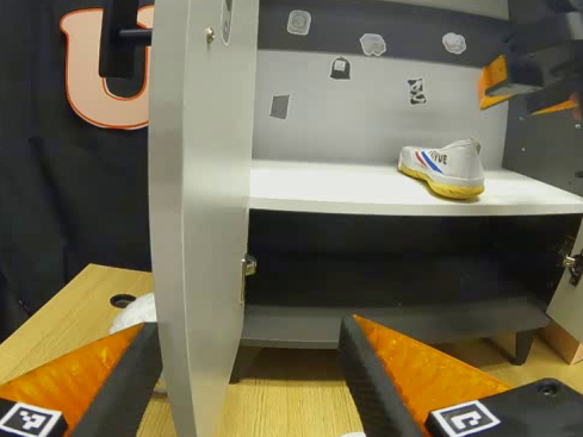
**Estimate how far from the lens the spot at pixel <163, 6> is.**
about 12 cm

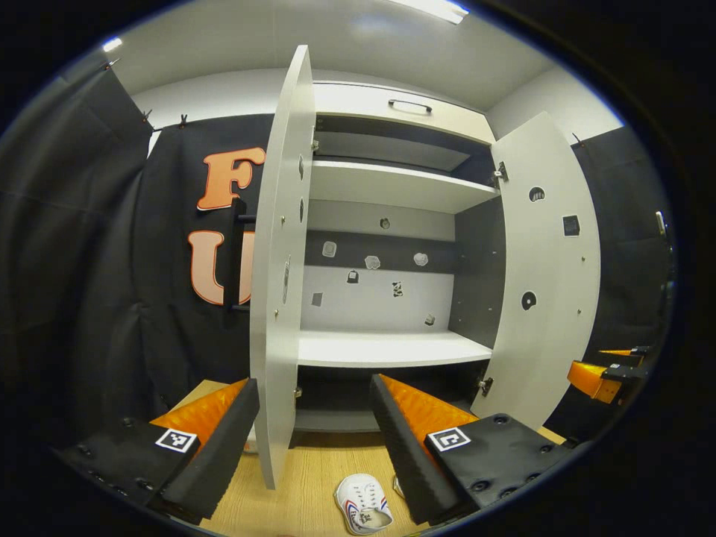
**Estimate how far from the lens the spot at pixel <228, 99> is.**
about 89 cm

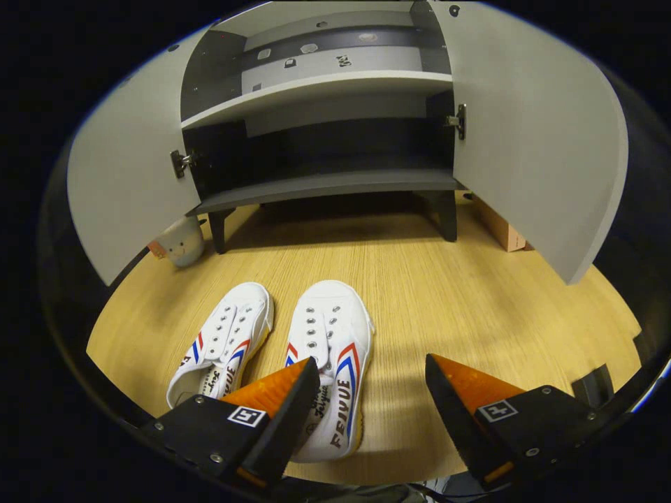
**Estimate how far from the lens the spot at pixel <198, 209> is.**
about 34 cm

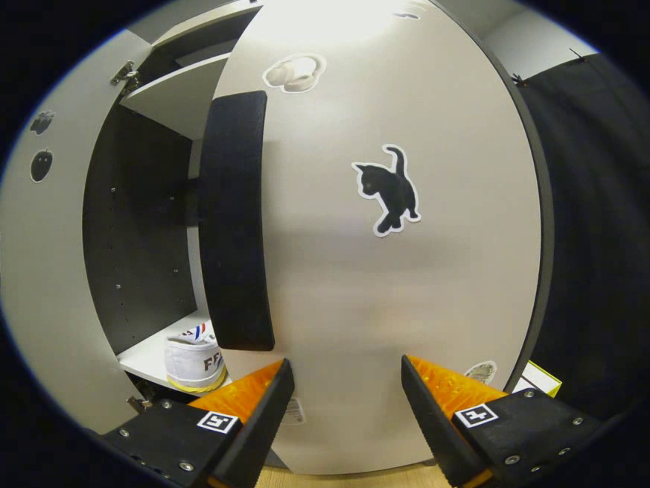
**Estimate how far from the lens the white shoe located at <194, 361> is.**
about 17 cm

